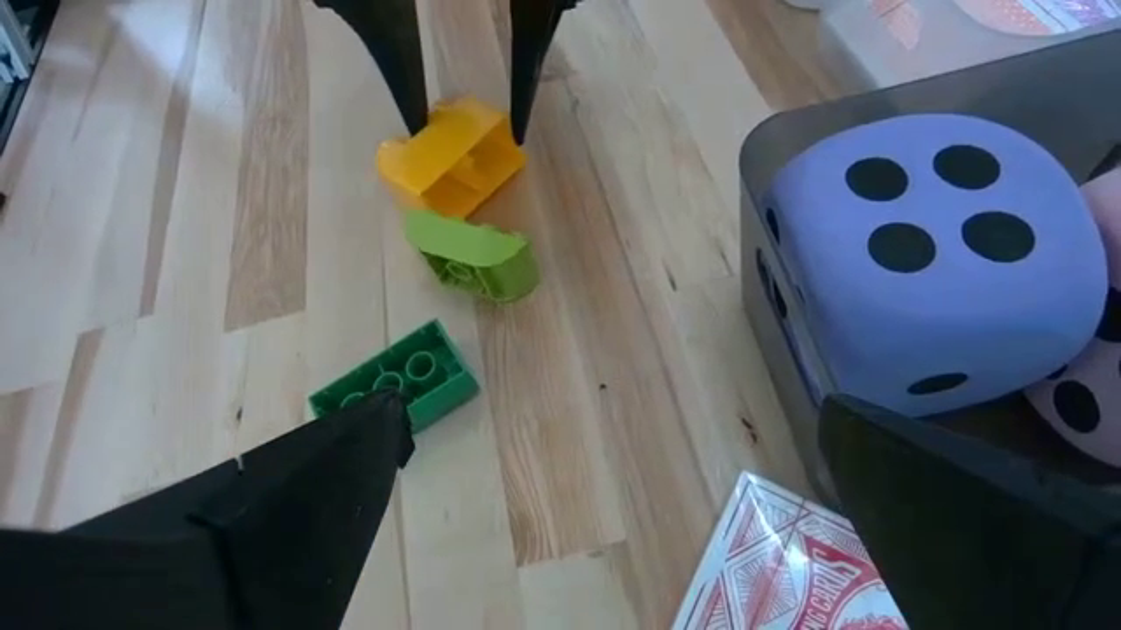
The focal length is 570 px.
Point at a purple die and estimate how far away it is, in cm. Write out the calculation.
Pixel: (929, 217)
Edges: (805, 312), (1081, 198)
Apparent size = sqrt((1081 - 805)^2 + (312 - 198)^2) = 299 px
True size: about 8.1 cm
Distance from the camera = focal length * true size / apparent size = 570 * 8.1 / 299 = 15.4 cm
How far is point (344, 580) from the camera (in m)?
0.085
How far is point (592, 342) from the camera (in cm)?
25.8
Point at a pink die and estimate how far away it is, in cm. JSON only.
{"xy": [1076, 399], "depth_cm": 18.3}
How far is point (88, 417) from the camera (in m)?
0.283
